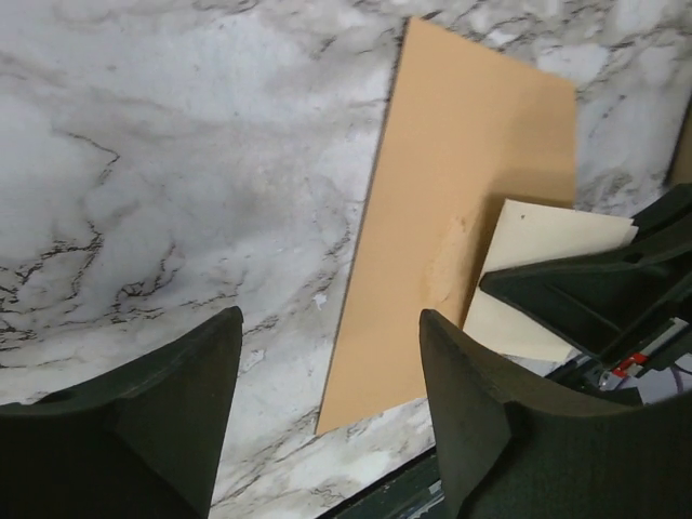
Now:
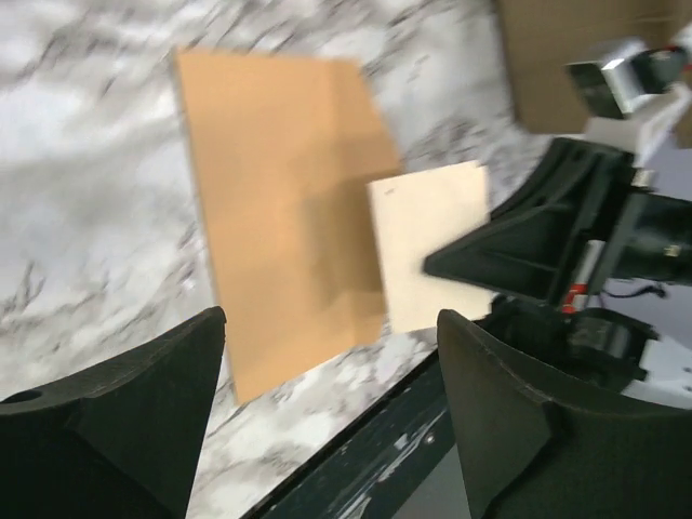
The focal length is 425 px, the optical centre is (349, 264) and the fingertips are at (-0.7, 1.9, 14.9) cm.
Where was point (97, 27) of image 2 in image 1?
out of view
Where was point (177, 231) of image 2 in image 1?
[330, 238]
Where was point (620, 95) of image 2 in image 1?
out of view
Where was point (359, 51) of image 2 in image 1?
[573, 72]
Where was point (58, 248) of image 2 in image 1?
[207, 232]
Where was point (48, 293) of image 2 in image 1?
[178, 283]
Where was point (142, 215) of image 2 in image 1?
[303, 211]
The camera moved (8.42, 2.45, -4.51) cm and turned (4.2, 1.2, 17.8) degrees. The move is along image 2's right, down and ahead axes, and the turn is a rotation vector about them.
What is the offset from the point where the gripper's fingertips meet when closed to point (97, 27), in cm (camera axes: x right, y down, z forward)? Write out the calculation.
Match in image 1: out of view, so can't triangulate
Depth ~ 19.9 cm
Right of the camera ~ -12.0 cm
Down from the camera ~ -11.3 cm
From the fingertips = (right, down, depth) - fingertips = (-12.0, -11.3, 19.9) - (-0.7, 1.9, 14.9) = (-11.3, -13.2, 5.0) cm
Between the fingers? no
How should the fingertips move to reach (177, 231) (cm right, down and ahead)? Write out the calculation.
Match in image 1: (330, 238)
Lens distortion: small
Without the rotation = (330, 238) rotated by (-4.2, -1.2, -17.8) degrees = (319, 277)
Shift in x = 319 - 177 = 142 px
Pixels from centre = 319 - 349 = -30 px
Depth = (focal length * move right - pixels from centre * move ahead) / shift = (425 * 8.42 - (-30) * (-4.51)) / 142 = (3578.5 - 135.3) / 142 = 3443.2 / 142 = 24.2 cm
Right of the camera = (x - centre x) * depth / focal length = (177 - 349) * 24.2 / 425 = -9.8 cm
Down from the camera = (y - centre y) * depth / focal length = (231 - 264) * 24.2 / 425 = -1.9 cm
From the fingertips = (right, down, depth) - fingertips = (-9.8, -1.9, 24.2) - (-0.7, 1.9, 14.9) = (-9.1, -3.8, 9.3) cm
Between the fingers? no
